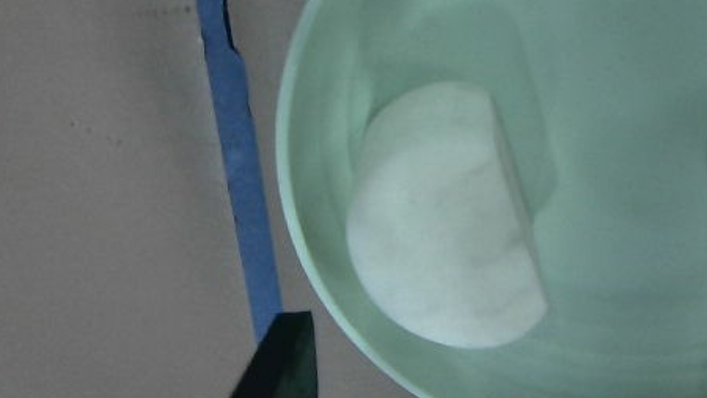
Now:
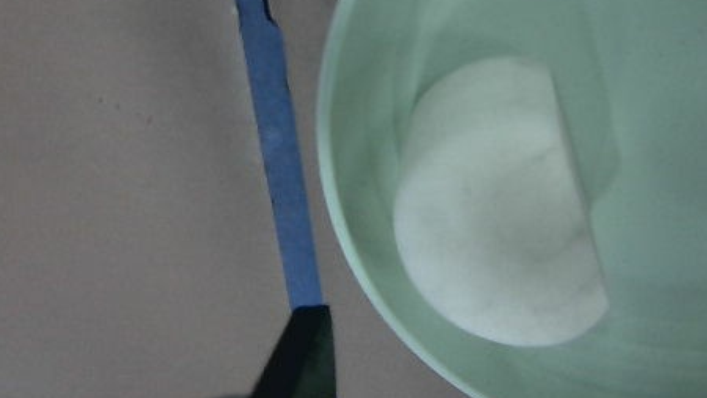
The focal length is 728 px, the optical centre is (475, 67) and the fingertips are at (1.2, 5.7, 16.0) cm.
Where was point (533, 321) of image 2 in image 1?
[475, 323]
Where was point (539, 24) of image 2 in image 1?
[480, 52]
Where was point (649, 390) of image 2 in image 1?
[586, 392]
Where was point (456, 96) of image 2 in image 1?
[404, 117]
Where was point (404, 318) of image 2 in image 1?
[357, 324]
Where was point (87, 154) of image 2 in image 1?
[58, 176]
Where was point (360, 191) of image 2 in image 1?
[317, 206]
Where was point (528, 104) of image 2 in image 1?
[469, 123]
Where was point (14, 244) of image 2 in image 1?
out of view
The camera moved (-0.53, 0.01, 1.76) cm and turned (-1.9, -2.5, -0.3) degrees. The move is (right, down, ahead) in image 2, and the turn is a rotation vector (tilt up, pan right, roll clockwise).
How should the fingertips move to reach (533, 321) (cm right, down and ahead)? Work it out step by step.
Match in image 1: (475, 323)
Lens distortion: small
Without the rotation = (475, 323) rotated by (1.9, 2.5, 0.3) degrees = (505, 296)
Shift in x = 505 - 533 = -28 px
Pixels from centre = 505 - 475 = 30 px
Depth = (focal length * move right - pixels from centre * move ahead) / shift = (728 * (-0.53) - 30 * 1.76) / (-28) = (-385.84 - 52.8) / (-28) = -438.64 / (-28) = 15.7 cm
Right of the camera = (x - centre x) * depth / focal length = (533 - 475) * 15.7 / 728 = 1.3 cm
Down from the camera = (y - centre y) * depth / focal length = (321 - 67) * 15.7 / 728 = 5.5 cm
Offset = (right, down, depth) - fingertips = (1.3, 5.5, 15.7) - (1.2, 5.7, 16.0) = (0.1, -0.2, -0.3) cm
Between the fingers? yes
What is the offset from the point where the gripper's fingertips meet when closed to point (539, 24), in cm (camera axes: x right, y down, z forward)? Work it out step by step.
Match in image 1: (480, 52)
Lens distortion: small
Without the rotation = (480, 52) rotated by (1.9, 2.5, 0.3) degrees = (512, 28)
Shift in x = 512 - 539 = -27 px
Pixels from centre = 512 - 475 = 37 px
Depth = (focal length * move right - pixels from centre * move ahead) / shift = (728 * (-0.53) - 37 * 1.76) / (-27) = (-385.84 - 65.12) / (-27) = -450.96 / (-27) = 16.7 cm
Right of the camera = (x - centre x) * depth / focal length = (539 - 475) * 16.7 / 728 = 1.5 cm
Down from the camera = (y - centre y) * depth / focal length = (24 - 67) * 16.7 / 728 = -1.0 cm
Offset = (right, down, depth) - fingertips = (1.5, -1.0, 16.7) - (1.2, 5.7, 16.0) = (0.3, -6.7, 0.7) cm
Between the fingers? no
